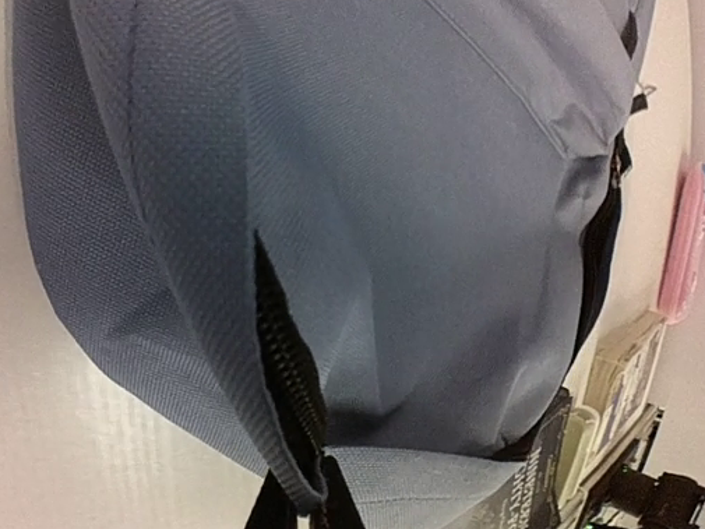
**Which one is closer to the lens, point (x=307, y=84) or the black zipper at (x=286, y=351), in this image?**
Closer: the black zipper at (x=286, y=351)

**What's the distance to point (x=325, y=475) from the camera position?**
The depth is 3.3 inches.

**Between point (x=325, y=475) and the black zipper at (x=286, y=351), how far is it?**
Straight line: 1.0 inches.

